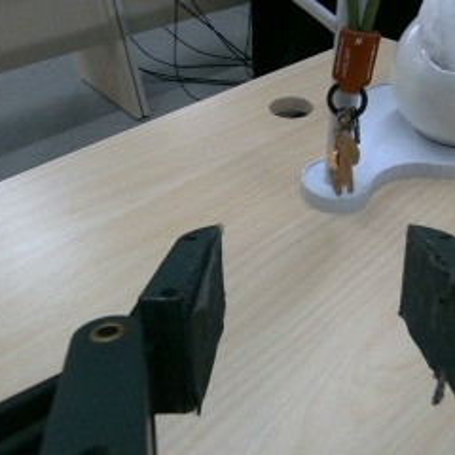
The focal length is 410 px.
### Considering only the image's vertical axis, to reach the orange tag at (357, 52), which way does the white stand at (400, 156) need to move?
up

### Is the orange tag at (357, 52) over 1 cm wide? True or false?
True

### Would carrying the white stand at (400, 156) to the orange tag at (357, 52) move it farther from the camera or closer to the camera?
closer

